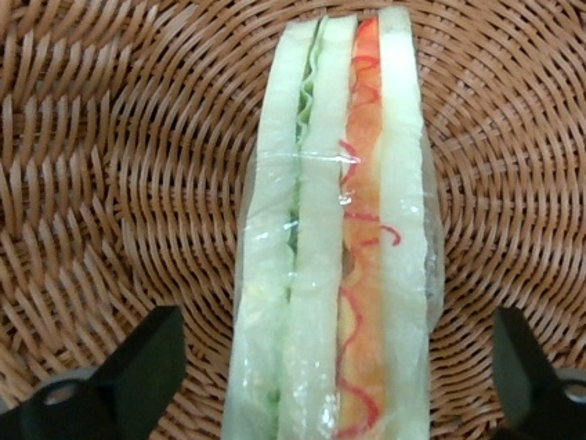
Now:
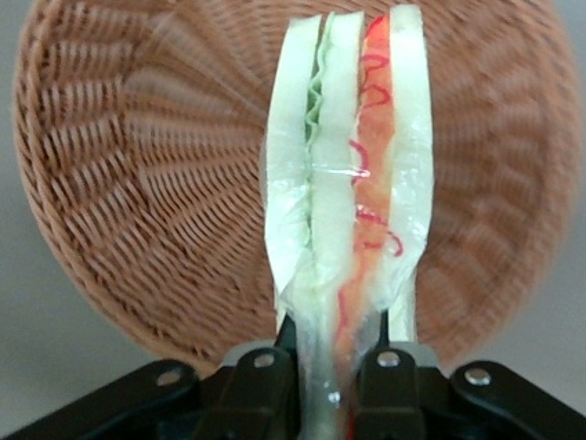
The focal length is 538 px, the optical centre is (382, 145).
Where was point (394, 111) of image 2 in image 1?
moved
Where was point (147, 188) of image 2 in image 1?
[132, 254]
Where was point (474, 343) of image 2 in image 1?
out of view
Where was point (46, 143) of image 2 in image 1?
out of view
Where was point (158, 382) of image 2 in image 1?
on the gripper
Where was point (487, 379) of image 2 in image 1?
on the gripper
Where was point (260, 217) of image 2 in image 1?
hidden
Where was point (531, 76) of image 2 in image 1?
out of view
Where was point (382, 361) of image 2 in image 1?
on the gripper
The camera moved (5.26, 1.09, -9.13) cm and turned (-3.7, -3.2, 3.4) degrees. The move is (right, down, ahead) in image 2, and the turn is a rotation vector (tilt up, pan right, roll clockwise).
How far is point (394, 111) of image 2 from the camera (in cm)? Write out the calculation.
In image 1: it moved, so can't triangulate
Estimated depth ≈ 14.4 cm
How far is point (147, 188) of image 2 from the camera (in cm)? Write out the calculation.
In image 1: (132, 254)
Lens distortion: small
With the camera's turn undone = (132, 254) rotated by (3.7, 3.2, -3.4) degrees = (176, 229)
Disparity in y = 229 - 188 = 41 px
Pixels from centre = 229 - 145 = 84 px
Depth = (focal length × move down - pixels from centre × move ahead) / disparity = (538 × 1.09 - 84 × (-9.13)) / 41 = (586.42 - (-766.92)) / 41 = 1353.34 / 41 = 33.0 cm
